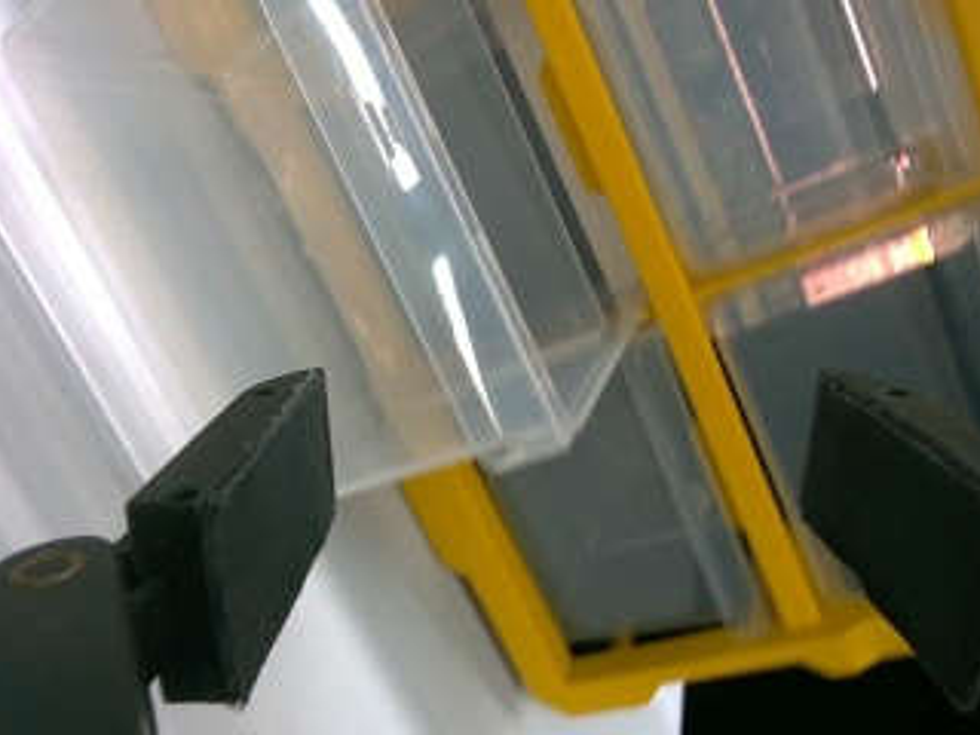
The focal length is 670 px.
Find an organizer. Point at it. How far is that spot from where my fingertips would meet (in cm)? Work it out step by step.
Where the fingertips would meet: pixel (566, 405), depth ≈ 11.2 cm
Organizer: pixel (292, 267), depth ≈ 23.0 cm
Ahead = object depth - fingertip depth = 23.0 - 11.2 = 11.8 cm
Right of the fingertips ≈ -8.5 cm
Down from the fingertips ≈ -4.1 cm
Distance = √(ahead² + right² + down²) = √(11.8² + (-8.5)² + (-4.1)²) = 15.1 cm
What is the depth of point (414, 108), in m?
0.102
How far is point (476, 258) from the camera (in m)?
0.105
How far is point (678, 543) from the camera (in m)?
0.236
